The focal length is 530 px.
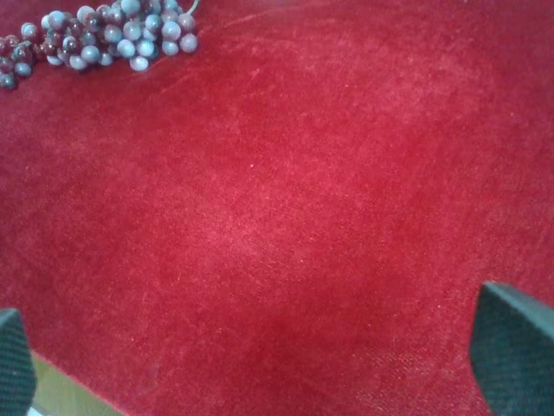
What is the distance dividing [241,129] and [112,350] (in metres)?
0.22

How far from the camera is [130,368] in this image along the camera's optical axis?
1.294ft

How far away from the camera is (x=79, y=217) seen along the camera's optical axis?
0.48m

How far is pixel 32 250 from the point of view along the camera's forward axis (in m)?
0.47

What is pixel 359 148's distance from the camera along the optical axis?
437 mm

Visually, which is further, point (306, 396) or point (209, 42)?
point (209, 42)

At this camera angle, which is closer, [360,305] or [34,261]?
[360,305]

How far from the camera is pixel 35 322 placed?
435 millimetres

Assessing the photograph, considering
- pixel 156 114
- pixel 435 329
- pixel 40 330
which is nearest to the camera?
pixel 435 329

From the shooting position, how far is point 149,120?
517 mm

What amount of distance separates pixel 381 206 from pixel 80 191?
27.7 cm

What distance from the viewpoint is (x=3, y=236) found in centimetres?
49.1

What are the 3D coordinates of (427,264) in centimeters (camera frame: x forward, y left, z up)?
(37.4, -10.2, -3.2)

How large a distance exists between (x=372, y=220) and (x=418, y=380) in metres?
0.12

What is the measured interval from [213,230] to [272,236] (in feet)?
0.17

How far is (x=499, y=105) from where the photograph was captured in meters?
0.42

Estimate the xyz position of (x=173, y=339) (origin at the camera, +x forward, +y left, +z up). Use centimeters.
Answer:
(39.7, 8.1, -8.9)

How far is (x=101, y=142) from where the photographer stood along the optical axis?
51.8 centimetres

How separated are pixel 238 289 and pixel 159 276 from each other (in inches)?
2.74

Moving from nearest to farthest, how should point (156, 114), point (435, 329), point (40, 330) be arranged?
point (435, 329) < point (40, 330) < point (156, 114)

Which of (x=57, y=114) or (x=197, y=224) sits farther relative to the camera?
(x=57, y=114)

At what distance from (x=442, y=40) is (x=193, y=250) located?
0.28 m

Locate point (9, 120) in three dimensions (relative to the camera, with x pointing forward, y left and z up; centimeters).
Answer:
(57.0, 28.9, 10.4)
